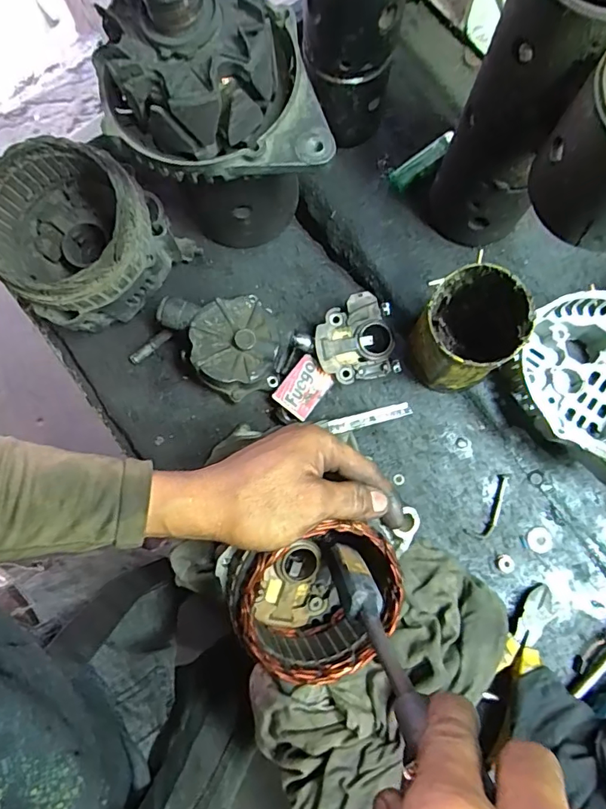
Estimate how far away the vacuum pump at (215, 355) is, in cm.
43.9
